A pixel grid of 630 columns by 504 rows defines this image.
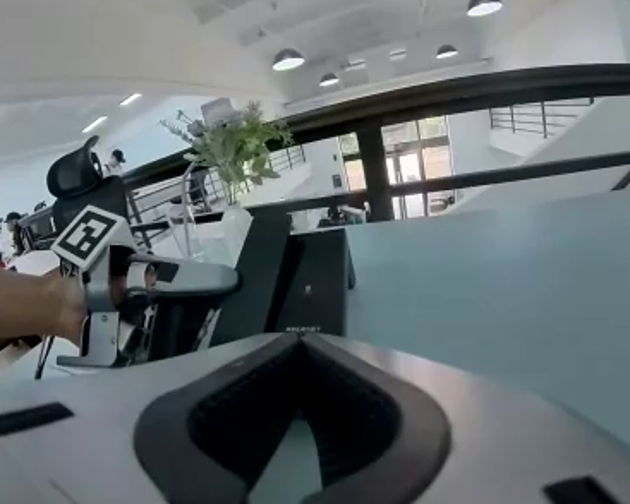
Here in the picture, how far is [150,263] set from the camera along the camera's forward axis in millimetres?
220

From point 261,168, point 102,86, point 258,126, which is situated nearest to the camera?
point 258,126

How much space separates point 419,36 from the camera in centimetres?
432.3

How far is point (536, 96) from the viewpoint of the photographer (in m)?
0.409

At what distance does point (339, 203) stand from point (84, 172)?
0.814 meters

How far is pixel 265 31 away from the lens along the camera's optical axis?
12.864ft

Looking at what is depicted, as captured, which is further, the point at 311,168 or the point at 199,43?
the point at 311,168

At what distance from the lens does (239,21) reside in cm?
346.6

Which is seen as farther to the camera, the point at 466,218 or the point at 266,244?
the point at 466,218

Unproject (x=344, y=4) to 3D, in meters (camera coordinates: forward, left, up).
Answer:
(3.384, -0.582, 4.431)

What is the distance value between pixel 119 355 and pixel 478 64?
7754 mm

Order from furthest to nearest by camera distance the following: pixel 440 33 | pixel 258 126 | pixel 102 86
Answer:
pixel 440 33 → pixel 102 86 → pixel 258 126

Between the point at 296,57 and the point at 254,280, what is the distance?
4.156m

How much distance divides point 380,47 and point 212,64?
12.398 feet

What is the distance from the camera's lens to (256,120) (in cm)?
41.1

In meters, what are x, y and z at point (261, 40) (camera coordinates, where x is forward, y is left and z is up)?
(4.201, 1.100, 4.352)

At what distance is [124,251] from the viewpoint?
8.46 inches

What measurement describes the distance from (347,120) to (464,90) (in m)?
0.272

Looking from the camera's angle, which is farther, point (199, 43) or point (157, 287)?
point (199, 43)

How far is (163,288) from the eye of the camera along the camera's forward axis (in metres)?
0.214

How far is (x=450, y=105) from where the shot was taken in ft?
1.553

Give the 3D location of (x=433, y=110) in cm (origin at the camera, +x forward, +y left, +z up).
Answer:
(49.1, -26.8, 30.5)

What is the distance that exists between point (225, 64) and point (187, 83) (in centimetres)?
113.1
